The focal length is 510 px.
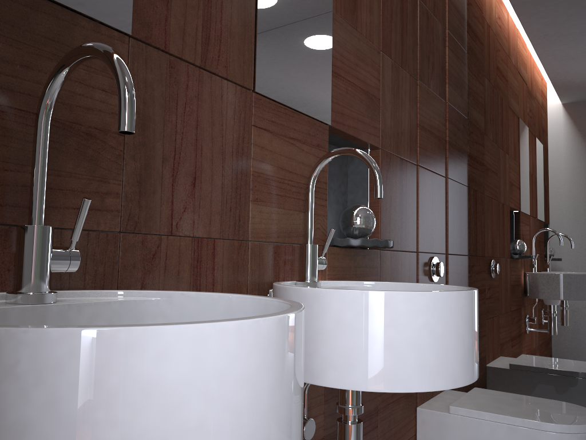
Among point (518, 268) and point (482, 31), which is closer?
point (518, 268)

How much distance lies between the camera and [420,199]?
6.10 feet

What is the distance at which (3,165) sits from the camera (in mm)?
654

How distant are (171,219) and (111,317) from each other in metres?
0.24

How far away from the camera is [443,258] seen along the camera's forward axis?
2.05 meters

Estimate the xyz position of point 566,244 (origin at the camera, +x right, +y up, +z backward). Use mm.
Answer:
(1135, -103, -2104)

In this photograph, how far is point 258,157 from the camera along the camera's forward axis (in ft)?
3.58

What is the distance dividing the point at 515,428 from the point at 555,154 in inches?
45.7

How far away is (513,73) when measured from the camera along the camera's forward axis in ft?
7.47

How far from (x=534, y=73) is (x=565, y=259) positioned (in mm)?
821

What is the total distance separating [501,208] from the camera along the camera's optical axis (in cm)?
226

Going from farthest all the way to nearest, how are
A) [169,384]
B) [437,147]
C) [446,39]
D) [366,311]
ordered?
1. [446,39]
2. [437,147]
3. [366,311]
4. [169,384]

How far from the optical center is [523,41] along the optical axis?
89.1 inches

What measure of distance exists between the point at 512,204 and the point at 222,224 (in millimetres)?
1667

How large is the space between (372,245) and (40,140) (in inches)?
35.1

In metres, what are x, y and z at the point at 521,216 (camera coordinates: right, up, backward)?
(0.99, 0.02, -2.21)

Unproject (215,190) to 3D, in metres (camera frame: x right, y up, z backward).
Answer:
(-0.15, 0.06, -0.98)

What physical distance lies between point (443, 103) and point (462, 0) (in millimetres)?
613

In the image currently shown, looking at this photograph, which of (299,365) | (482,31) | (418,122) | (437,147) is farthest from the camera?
(482,31)

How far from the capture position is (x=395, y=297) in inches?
33.4

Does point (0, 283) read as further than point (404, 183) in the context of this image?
No

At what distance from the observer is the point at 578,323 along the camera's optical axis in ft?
6.75

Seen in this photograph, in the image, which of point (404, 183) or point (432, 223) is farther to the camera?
point (432, 223)
